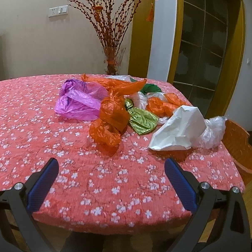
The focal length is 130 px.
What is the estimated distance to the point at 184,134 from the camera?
21.3 centimetres

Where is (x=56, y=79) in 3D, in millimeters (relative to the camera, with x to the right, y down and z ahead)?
(-299, -205, 478)

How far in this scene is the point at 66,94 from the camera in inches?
10.61

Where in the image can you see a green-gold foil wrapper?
(141, 118)

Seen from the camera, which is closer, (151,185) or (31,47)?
(151,185)

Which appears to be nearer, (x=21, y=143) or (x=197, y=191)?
(x=197, y=191)

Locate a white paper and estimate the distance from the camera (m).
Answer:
(177, 129), 0.216 m

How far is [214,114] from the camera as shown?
4.985 feet

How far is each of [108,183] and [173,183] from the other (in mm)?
99

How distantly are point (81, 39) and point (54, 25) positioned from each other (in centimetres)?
28.0

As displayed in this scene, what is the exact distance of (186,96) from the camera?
1.519m

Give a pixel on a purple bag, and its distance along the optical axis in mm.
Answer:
(80, 102), 266 mm

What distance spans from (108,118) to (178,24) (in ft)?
3.512

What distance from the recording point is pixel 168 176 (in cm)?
10.6

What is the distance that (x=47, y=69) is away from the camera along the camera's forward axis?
0.886 m

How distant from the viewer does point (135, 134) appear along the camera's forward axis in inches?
10.05

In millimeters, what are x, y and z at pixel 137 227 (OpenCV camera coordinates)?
(19, 128, 124)

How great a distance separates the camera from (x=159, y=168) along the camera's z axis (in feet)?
0.641

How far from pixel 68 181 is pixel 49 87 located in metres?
0.392

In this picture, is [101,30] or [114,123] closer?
[114,123]

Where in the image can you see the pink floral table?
[8, 122]
